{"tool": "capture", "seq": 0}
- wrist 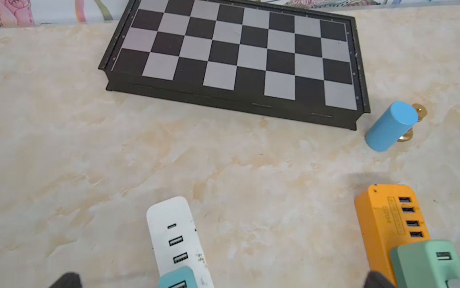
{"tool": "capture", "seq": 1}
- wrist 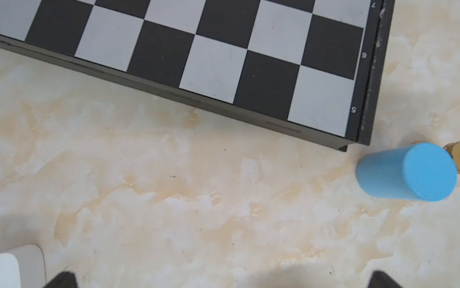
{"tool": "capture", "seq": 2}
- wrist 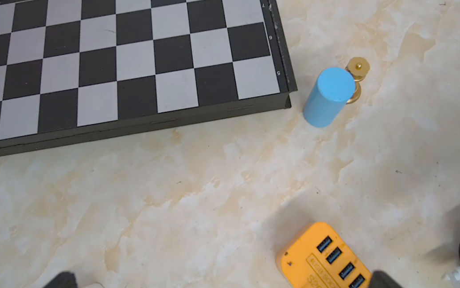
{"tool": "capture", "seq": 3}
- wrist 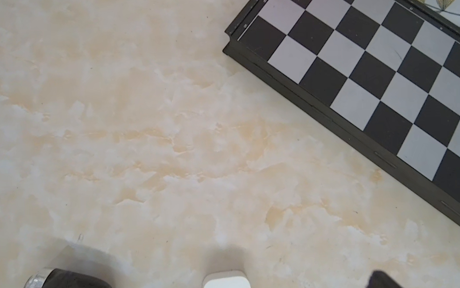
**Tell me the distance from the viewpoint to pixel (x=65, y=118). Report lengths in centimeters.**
29.3 centimeters

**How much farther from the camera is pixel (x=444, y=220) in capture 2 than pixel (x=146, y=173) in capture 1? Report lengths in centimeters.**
4.3 centimeters

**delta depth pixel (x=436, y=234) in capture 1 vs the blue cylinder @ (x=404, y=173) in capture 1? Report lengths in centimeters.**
5.4 centimeters

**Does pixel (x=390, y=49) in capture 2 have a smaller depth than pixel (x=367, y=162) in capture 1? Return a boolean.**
false

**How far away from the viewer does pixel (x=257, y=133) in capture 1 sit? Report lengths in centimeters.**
22.2 centimeters

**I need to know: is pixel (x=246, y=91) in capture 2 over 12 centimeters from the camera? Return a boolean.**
true

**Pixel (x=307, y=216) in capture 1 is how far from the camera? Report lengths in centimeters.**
21.6 centimeters

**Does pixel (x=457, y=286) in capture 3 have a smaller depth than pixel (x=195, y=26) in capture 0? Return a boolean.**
true

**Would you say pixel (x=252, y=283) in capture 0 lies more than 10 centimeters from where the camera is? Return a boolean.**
true

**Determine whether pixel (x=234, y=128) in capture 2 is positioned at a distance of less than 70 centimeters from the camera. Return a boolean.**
true

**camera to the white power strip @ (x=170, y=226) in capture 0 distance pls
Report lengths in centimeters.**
27.4 centimeters

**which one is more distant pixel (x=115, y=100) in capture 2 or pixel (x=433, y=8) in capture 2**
pixel (x=433, y=8) in capture 2

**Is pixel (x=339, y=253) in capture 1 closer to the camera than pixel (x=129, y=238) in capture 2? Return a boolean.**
true

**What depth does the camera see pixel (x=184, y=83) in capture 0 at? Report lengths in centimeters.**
33.9 centimeters

